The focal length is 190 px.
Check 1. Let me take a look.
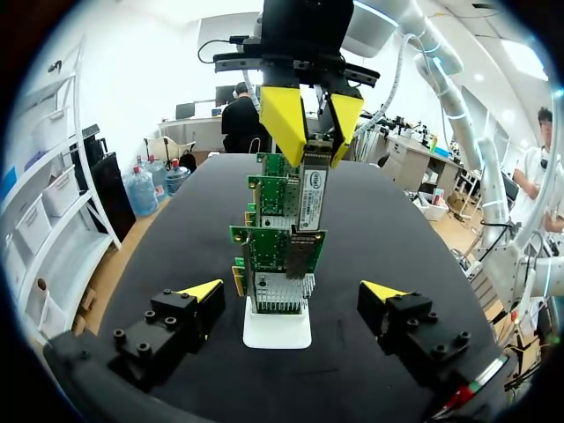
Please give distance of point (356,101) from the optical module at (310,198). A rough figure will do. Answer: 9 centimetres
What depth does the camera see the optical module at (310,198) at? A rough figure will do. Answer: 10 centimetres
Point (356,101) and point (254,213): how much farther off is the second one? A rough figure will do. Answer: 9 centimetres
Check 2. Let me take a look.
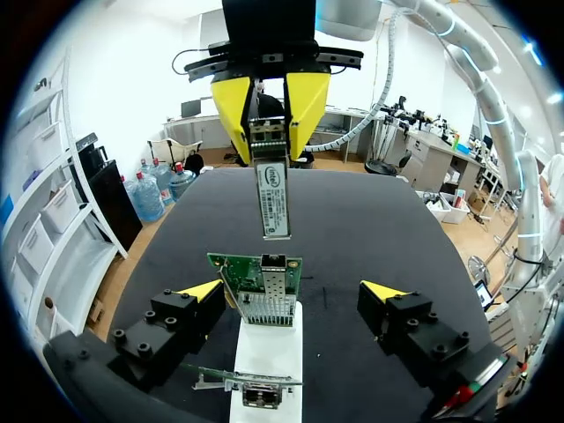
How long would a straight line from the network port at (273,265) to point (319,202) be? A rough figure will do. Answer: 33 centimetres
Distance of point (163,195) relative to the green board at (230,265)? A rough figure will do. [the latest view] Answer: 189 centimetres
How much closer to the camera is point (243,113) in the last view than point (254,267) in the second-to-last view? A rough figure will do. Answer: 4 centimetres
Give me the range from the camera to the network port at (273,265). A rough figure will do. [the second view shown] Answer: 12 centimetres
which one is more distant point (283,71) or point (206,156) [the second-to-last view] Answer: point (206,156)
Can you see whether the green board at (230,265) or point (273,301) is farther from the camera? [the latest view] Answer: point (273,301)
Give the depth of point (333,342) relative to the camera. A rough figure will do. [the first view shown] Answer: 18 centimetres
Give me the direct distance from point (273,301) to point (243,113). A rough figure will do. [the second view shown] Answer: 15 centimetres
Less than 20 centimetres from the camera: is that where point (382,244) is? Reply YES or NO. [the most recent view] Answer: NO
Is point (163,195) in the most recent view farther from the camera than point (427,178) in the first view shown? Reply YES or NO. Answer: NO
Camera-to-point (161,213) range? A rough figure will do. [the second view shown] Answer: 148 centimetres
